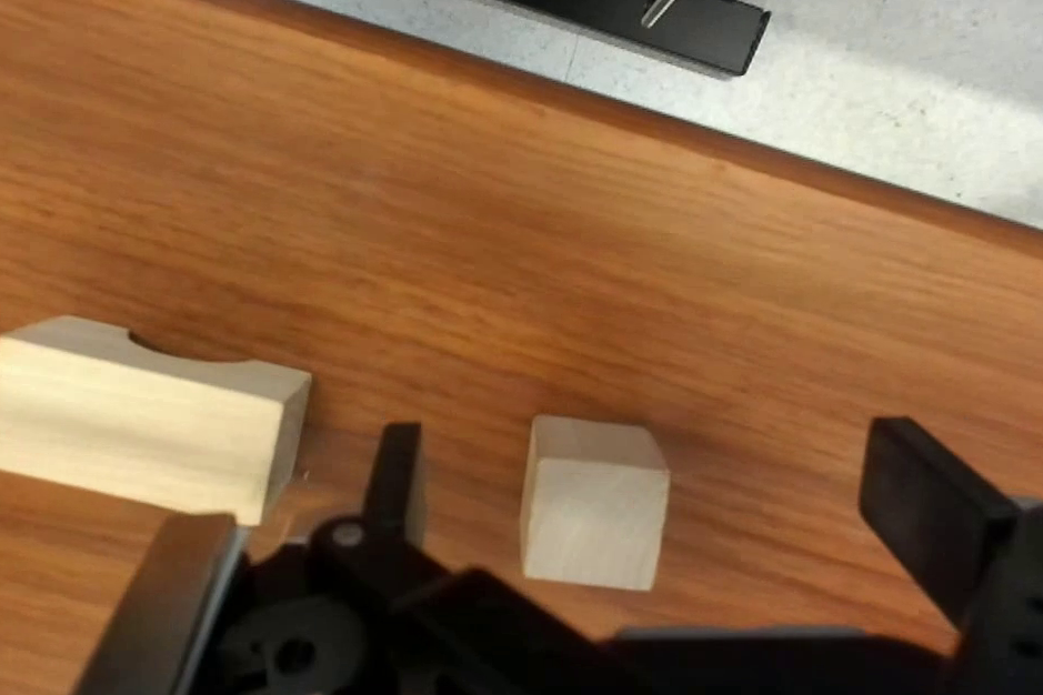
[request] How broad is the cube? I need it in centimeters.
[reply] About 3.2cm
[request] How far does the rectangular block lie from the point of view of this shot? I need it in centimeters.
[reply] About 18.2cm
